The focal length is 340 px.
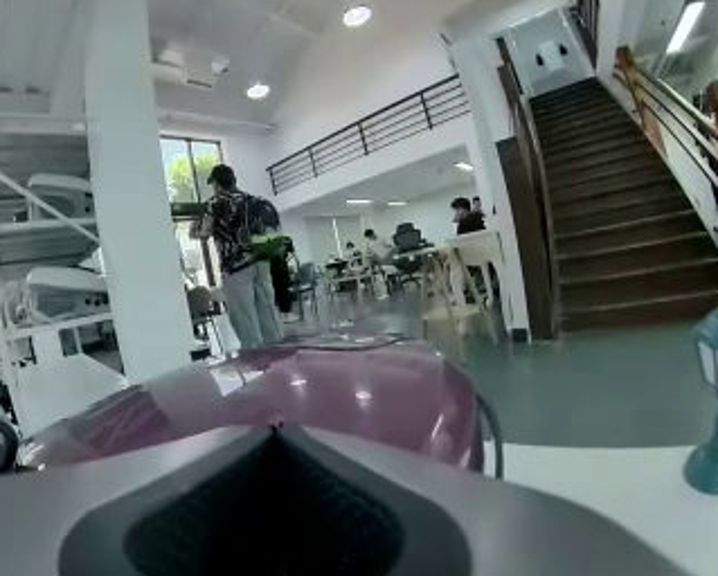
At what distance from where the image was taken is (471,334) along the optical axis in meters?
2.689

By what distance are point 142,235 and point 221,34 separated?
6748 mm

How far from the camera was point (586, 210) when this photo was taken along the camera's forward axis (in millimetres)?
2830

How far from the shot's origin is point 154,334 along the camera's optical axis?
3.751 feet

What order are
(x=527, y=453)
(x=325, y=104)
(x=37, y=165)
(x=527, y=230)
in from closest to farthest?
(x=527, y=453)
(x=37, y=165)
(x=527, y=230)
(x=325, y=104)

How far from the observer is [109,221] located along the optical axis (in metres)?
1.055

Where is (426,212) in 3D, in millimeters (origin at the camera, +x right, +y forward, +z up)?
(1622, 8021, 1752)

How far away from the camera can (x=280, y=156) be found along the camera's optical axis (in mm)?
7840

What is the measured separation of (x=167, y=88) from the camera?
18.930 ft

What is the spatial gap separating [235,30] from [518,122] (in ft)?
18.741

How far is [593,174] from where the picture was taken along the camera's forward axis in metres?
3.109

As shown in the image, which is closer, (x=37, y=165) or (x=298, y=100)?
(x=37, y=165)

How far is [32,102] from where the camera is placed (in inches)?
67.56

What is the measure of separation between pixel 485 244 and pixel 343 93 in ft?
19.954

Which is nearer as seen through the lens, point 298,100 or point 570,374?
point 570,374

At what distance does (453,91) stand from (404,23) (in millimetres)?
1839

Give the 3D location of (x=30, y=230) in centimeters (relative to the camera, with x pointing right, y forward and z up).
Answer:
(-131.9, 97.0, 21.7)

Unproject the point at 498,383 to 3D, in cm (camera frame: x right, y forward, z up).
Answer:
(74.6, 179.2, -50.4)

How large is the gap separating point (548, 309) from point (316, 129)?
673.7 cm

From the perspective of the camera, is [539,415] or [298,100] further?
[298,100]

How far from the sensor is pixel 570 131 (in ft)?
12.668

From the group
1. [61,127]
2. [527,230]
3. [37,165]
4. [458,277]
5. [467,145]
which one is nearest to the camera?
[61,127]

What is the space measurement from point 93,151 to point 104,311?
69.7 centimetres
